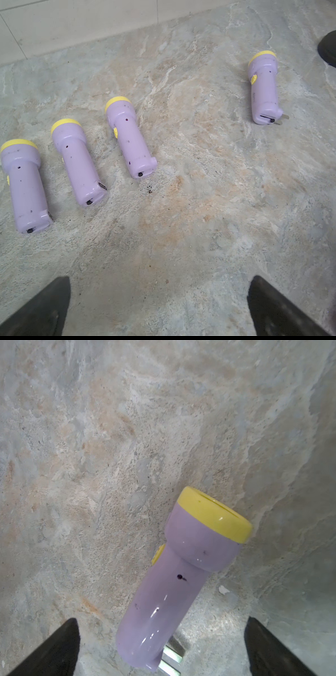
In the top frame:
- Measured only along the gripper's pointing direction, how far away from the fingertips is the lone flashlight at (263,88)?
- Estimated 25.9 cm.
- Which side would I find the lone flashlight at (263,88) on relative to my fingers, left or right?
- My answer: right.
